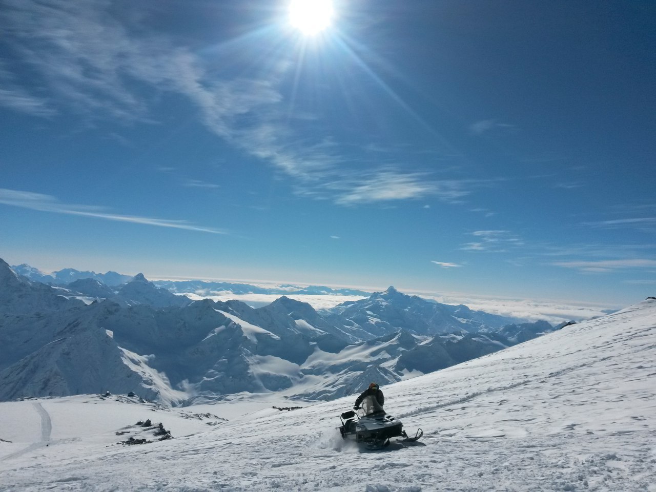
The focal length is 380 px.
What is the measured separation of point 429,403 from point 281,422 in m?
9.30

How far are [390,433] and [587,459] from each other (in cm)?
548

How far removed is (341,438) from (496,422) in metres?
5.52

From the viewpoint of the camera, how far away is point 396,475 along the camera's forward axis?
8.56 metres

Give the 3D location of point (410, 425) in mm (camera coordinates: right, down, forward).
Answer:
(3431, 7492, 15688)

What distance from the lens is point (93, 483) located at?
10.5 metres

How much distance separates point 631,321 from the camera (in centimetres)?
3136

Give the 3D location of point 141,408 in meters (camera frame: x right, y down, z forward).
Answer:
(-34.02, 29.63, 68.50)

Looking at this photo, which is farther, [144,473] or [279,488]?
[144,473]

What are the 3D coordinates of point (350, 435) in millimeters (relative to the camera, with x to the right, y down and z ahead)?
(780, 6624, 13156)

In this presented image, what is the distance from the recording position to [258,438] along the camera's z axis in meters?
17.7

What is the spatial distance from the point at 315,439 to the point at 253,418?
2228cm

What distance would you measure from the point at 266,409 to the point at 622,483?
4095 centimetres

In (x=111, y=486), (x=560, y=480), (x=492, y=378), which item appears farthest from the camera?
(x=492, y=378)

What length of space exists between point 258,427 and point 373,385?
12.6 m

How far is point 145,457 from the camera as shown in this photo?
15992mm

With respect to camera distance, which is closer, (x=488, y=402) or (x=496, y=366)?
(x=488, y=402)

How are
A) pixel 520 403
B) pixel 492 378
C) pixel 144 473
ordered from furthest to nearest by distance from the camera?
pixel 492 378, pixel 520 403, pixel 144 473

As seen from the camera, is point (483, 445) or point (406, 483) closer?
point (406, 483)

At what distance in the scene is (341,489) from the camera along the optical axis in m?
7.92

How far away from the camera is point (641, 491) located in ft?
20.8

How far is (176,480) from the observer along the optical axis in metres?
9.83

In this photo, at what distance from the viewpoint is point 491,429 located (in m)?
12.5
